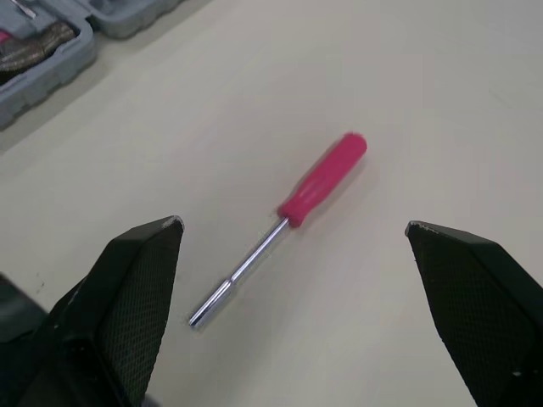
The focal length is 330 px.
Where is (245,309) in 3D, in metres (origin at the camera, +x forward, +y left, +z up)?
(0.203, 0.016, -0.063)

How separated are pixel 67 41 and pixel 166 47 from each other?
6.7 cm

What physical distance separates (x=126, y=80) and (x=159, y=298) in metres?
0.211

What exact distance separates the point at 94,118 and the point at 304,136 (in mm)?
149

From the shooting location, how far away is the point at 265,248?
0.218 m

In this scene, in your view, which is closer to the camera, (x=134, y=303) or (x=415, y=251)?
(x=134, y=303)

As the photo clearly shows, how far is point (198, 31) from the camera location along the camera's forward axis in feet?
0.873

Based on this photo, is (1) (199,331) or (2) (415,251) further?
(1) (199,331)

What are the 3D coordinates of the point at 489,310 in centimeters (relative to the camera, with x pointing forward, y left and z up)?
(6.6, -4.4, -2.1)

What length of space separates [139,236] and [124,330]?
0.072ft

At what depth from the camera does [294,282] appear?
0.703 feet

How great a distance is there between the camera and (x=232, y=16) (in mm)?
279

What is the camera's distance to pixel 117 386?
0.197ft

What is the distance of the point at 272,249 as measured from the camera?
8.61 inches

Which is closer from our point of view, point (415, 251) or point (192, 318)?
point (415, 251)

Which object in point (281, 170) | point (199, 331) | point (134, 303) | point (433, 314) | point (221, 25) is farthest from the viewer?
point (221, 25)

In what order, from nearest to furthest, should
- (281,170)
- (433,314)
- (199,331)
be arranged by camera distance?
(433,314) < (199,331) < (281,170)

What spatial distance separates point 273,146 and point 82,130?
131 mm

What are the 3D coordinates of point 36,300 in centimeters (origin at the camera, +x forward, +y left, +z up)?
(18.6, 13.3, -5.3)

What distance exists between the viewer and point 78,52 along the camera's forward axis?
0.222 m

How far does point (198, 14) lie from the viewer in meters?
0.272

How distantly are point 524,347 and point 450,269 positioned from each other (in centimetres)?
2.3

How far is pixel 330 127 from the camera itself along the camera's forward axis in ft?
0.857
